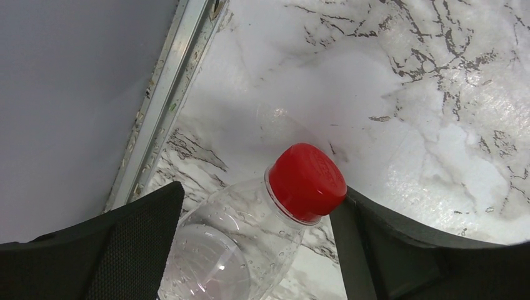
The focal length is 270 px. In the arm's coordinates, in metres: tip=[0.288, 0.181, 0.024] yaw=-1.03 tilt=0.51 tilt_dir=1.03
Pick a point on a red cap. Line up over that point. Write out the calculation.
Red cap: pixel (306, 179)
Spot straight below the gripper: (254, 187)
Error right in the image ≈ 0.030 m
Error up in the image ≈ 0.025 m
Image right, in the arm's axes = (cos(yaw), sin(yaw)) = (cos(-1.03), sin(-1.03)) = (0.515, -0.857)
Image up, in the arm's axes = (-sin(yaw), cos(yaw)) = (0.857, 0.515)
Move = error right · image right + error up · image up = 0.030 · (0.515, -0.857) + 0.025 · (0.857, 0.515) = (0.037, -0.013) m
Target = tip + move = (0.288, 0.181) + (0.037, -0.013) = (0.325, 0.168) m
Distance to move = √(0.037² + (-0.013)²) = 0.039 m
Already lined up (within 0.02 m)? 0.039 ≥ 0.02, so no
